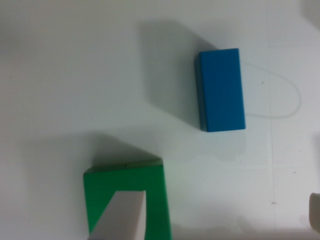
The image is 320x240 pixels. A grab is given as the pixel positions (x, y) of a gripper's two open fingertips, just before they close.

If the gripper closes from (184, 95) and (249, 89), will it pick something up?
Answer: Yes

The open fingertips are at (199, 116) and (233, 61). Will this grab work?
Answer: No

